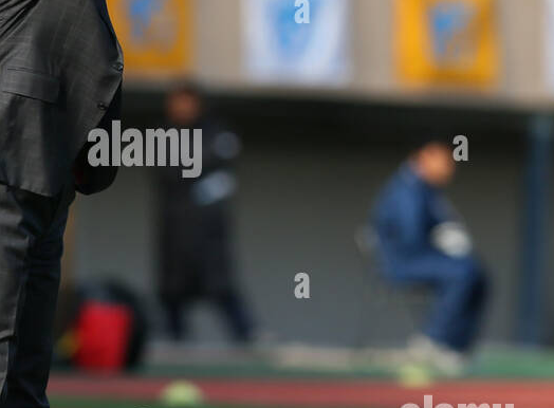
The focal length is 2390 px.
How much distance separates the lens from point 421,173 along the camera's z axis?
21.3 metres

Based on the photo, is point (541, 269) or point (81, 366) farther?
point (541, 269)

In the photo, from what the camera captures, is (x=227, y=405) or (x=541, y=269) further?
(x=541, y=269)

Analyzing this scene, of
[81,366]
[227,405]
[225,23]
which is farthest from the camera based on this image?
[225,23]

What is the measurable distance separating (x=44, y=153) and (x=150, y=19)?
1615 cm

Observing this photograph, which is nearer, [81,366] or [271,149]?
[81,366]

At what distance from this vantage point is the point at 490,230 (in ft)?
90.5

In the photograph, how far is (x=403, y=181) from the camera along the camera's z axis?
21218 mm

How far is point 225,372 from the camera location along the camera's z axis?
19.7 meters

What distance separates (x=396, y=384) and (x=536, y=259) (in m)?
8.16

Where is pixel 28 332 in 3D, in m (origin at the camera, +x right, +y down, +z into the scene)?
(-0.70, 0.36, 6.74)

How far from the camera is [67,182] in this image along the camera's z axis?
22.3ft

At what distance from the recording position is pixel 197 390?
54.1 ft

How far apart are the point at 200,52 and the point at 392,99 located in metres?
2.33

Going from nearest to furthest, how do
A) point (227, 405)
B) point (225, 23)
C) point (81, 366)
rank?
point (227, 405)
point (81, 366)
point (225, 23)

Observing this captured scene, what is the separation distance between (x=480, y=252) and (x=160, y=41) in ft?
20.3

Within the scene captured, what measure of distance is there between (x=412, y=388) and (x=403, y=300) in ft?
20.5

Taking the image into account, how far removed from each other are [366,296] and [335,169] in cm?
153

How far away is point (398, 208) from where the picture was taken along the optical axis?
21.3 metres

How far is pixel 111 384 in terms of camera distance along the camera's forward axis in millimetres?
17089

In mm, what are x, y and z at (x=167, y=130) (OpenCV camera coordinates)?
(-982, -660, 21477)

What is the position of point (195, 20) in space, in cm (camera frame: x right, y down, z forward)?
(-78, -176, 2289)

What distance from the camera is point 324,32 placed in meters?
23.5
